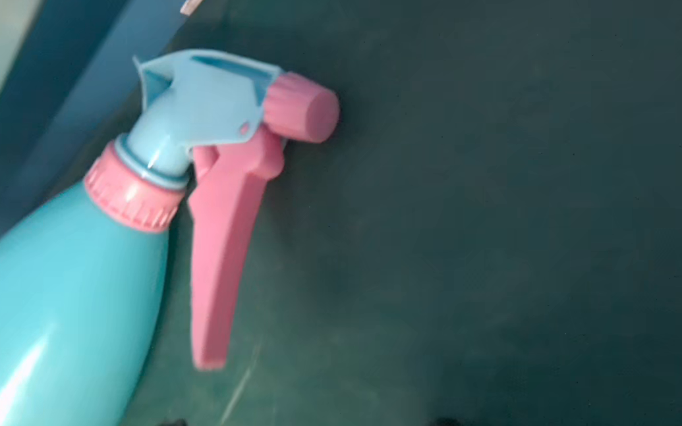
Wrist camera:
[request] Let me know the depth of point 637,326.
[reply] Roughly 7.8 cm from the viewpoint.
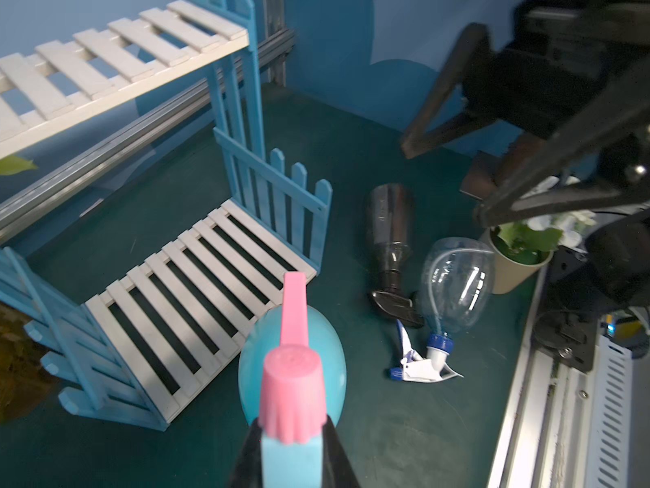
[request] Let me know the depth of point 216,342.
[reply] Roughly 33.7 cm from the viewpoint.
